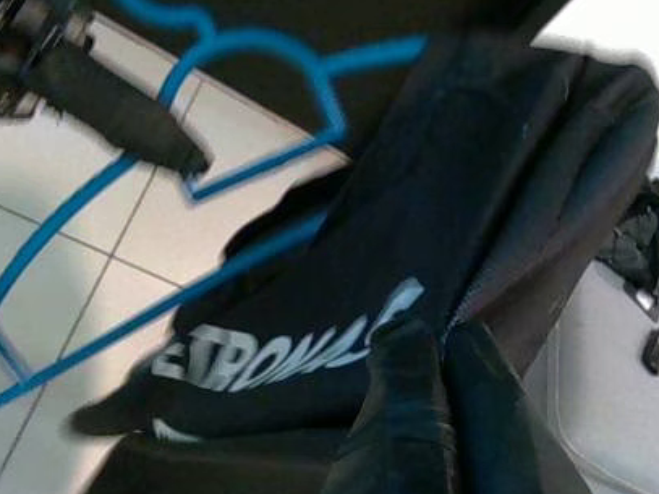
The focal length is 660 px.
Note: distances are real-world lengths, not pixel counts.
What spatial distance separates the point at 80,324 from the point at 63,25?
742 mm

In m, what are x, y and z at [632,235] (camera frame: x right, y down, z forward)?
(0.510, -0.021, 1.053)

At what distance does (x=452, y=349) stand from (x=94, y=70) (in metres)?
0.255

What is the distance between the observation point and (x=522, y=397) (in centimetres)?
7.8

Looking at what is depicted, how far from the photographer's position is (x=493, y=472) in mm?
68

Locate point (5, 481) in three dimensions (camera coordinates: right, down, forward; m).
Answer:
(-0.396, 0.288, 0.816)

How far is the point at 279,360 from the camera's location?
244 mm

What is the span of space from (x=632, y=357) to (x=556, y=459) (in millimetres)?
1039

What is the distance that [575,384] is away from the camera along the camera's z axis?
3.064 feet

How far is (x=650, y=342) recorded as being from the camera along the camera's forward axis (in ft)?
3.328

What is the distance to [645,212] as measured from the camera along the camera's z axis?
106.3cm

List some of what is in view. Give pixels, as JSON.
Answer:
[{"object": "blue plastic hanger", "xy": [238, 174]}]

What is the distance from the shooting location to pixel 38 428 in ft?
2.824

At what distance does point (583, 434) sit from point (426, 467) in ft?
3.059

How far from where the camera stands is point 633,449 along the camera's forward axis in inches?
35.43
